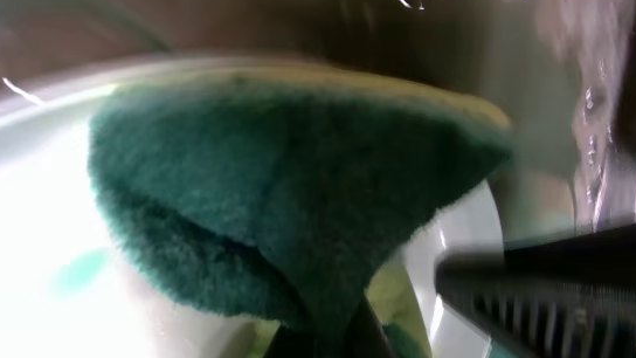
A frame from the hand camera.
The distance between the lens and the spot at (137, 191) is eighty-three millimetres.
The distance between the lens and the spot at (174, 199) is eighty-six millimetres.
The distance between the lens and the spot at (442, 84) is one hundred sixteen millimetres.
